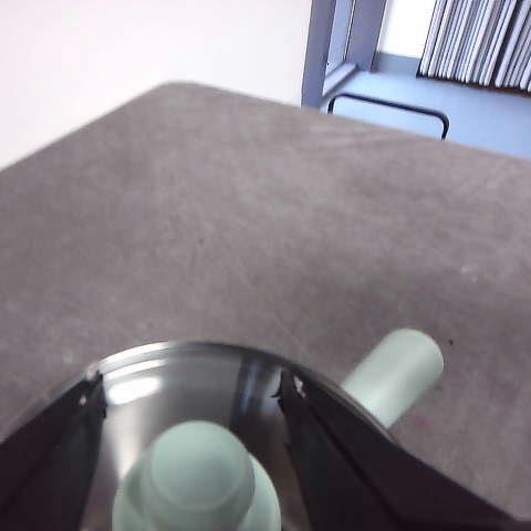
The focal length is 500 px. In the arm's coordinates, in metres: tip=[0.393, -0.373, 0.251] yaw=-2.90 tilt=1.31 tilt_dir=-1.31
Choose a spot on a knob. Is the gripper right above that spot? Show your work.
Knob: pixel (197, 481)
Going straight down, the gripper lands at: (204, 455)
Offset right in the image ≈ -0.003 m
Offset up in the image ≈ -0.007 m
Image right, in the arm's axes = (cos(yaw), sin(yaw)) = (cos(-2.90), sin(-2.90)) = (-0.971, -0.239)
Image up, in the arm's axes = (-sin(yaw), cos(yaw)) = (0.239, -0.971)
Move = offset right × image right + offset up × image up = -0.003 × (-0.971, -0.239) + (-0.007) × (0.239, -0.971) = (0.001, 0.008) m
Target = tip + move = (0.393, -0.373) + (0.001, 0.008) = (0.394, -0.365) m
Distance to move = √(0.001² + 0.008²) = 0.008 m
Lined up (within 0.02 m)? 0.008 < 0.02, so yes
